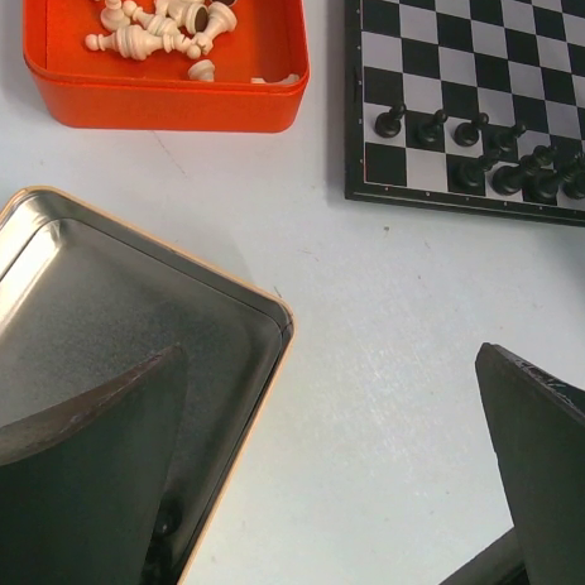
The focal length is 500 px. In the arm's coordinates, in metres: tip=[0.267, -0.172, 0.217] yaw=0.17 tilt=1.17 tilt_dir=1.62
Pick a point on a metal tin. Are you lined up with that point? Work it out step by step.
Metal tin: at (81, 306)
Spot straight below the gripper: (266, 382)
Gap right in the picture ≈ -0.116 m
Gap up in the picture ≈ 0.049 m
Picture right, in the arm's axes = (cos(yaw), sin(yaw)) = (cos(0.17), sin(0.17)) = (0.986, 0.169)
Picture up, in the arm's axes = (-sin(yaw), cos(yaw)) = (-0.169, 0.986)
Move = gap right · picture right + gap up · picture up = -0.116 · (0.986, 0.169) + 0.049 · (-0.169, 0.986) = (-0.123, 0.029) m
Target = tip + move = (0.267, -0.172) + (-0.123, 0.029) = (0.144, -0.143) m
Length of the move = √((-0.123)² + 0.029²) = 0.126 m
Lined up (within 0.02 m)? 0.126 ≥ 0.02, so no
